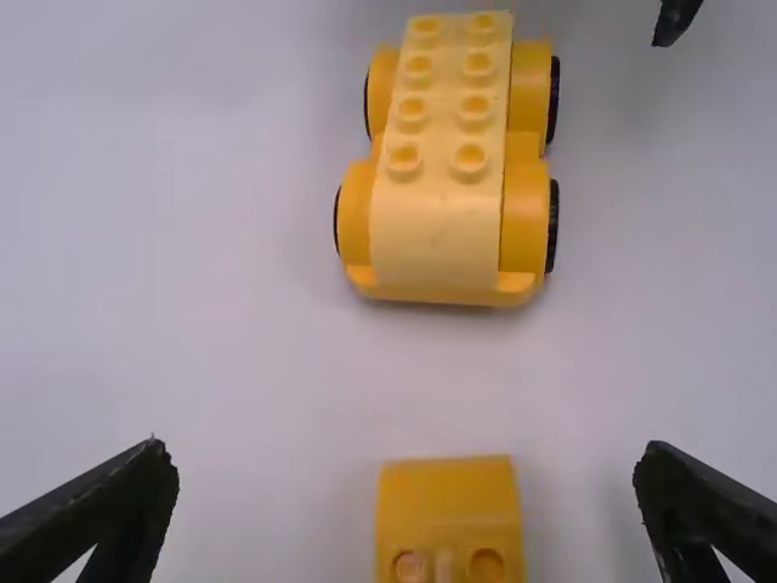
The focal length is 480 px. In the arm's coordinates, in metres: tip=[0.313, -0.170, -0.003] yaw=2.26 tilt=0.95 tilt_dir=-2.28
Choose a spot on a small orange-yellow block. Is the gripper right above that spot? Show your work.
Small orange-yellow block: at (447, 504)
Where the gripper would land: (417, 477)
Gap right in the picture: about 0.006 m
Gap up in the picture: about -0.006 m
Picture right, in the arm's axes = (cos(yaw), sin(yaw)) = (cos(2.26), sin(2.26)) = (-0.636, 0.772)
Picture up, in the arm's axes = (-sin(yaw), cos(yaw)) = (-0.772, -0.636)
Move = gap right * picture right + gap up * picture up = 0.006 * (-0.636, 0.772) + (-0.006) * (-0.772, -0.636) = (0.001, 0.008) m
Target = tip + move = (0.313, -0.170) + (0.001, 0.008) = (0.314, -0.162) m
Length of the move = sqrt(0.001^2 + 0.008^2) = 0.008 m
Lined up (within 0.02 m)? 0.008 < 0.02, so yes
